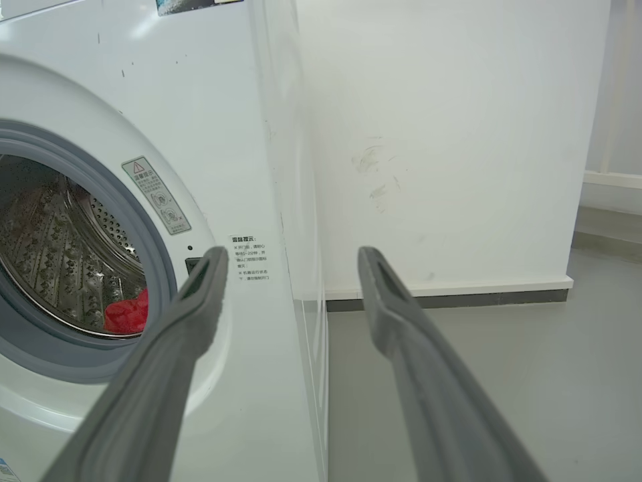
Operator: How far from the camera would you say the spot at [64, 295] is? (Unit: mm)
Robot: 625 mm
Operator: I'd like the distance from the camera to the clothes at [128, 314]. (Unit: mm)
Robot: 581 mm
Operator: What's the camera's distance to the spot at [285, 334]? (Unit: mm)
Robot: 348 mm
Operator: Any idea how far the spot at [261, 265] is from the clothes at [128, 314]? (Unit: mm)
Robot: 417 mm
Operator: What depth would a depth sensor at the camera report for the spot at [44, 361]? (Unit: mm)
Robot: 415 mm
Operator: Next: depth of the spot at [457, 291] minus depth of the spot at [261, 265]. (Unit: mm)
Robot: 684 mm
Operator: Please tell me whether the spot at [474, 206] or the spot at [38, 360] is farther from the camera.
Robot: The spot at [474, 206]
Operator: How long would a straight line from the spot at [44, 361] to the spot at [285, 334] be? (Unit: mm)
Robot: 358 mm
